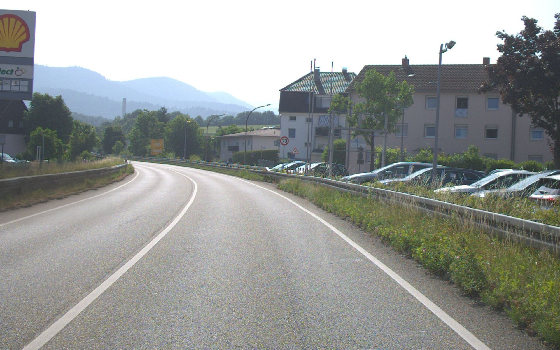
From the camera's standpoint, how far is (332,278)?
508 inches

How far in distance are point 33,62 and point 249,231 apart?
20616 millimetres

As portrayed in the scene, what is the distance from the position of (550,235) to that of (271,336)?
3291mm

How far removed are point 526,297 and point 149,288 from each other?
4.46 m

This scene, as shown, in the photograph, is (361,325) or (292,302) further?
(292,302)

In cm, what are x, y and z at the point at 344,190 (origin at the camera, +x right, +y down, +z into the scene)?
(216, 62, 3278)

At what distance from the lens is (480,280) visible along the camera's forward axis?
11.0m

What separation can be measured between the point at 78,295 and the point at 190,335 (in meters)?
2.81

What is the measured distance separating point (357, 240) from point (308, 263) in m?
4.24

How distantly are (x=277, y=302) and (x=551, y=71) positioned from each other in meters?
39.7

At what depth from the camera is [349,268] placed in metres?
14.1

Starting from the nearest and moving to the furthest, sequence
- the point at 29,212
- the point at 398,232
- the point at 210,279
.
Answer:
the point at 210,279 < the point at 398,232 < the point at 29,212

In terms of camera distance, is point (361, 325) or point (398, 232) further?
point (398, 232)

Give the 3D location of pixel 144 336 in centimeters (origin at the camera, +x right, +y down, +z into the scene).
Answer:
(-114, 141, 856)

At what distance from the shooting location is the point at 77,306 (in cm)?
1016

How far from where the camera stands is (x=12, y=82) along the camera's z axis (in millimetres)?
38411

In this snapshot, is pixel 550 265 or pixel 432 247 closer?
pixel 550 265

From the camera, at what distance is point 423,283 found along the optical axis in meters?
12.4

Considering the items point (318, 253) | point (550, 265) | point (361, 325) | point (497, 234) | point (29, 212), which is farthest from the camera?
point (29, 212)

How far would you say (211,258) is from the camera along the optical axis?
1513 centimetres

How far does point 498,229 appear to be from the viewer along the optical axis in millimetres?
11781

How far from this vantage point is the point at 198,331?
8827 millimetres

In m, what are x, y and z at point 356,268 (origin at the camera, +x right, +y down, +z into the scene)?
(1.10, 1.35, 14.06)
